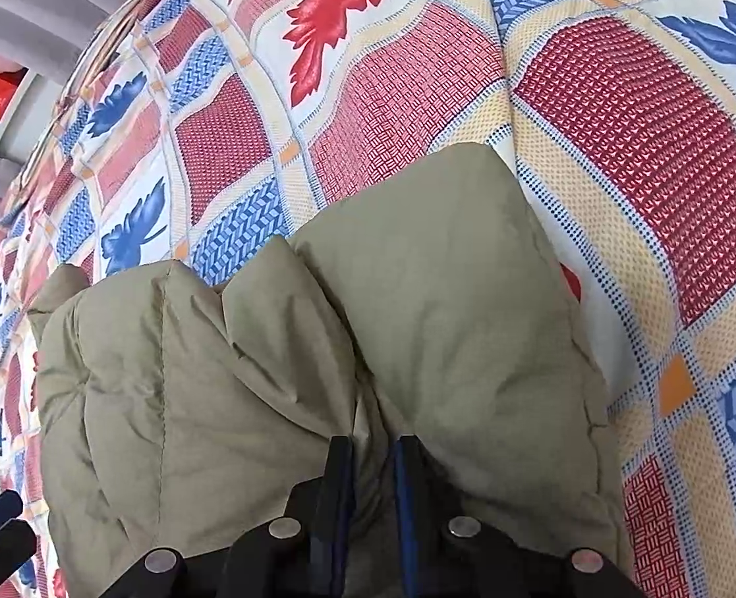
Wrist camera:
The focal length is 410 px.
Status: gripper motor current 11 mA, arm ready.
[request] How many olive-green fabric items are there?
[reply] There is one olive-green fabric item.
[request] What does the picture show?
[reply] A black gripper is over a bunched olive-green piece of fabric lying on a colorful patterned cloth.
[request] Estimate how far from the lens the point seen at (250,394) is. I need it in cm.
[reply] 12.3 cm or so.
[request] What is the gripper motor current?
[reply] The gripper motor current is 11 mA.
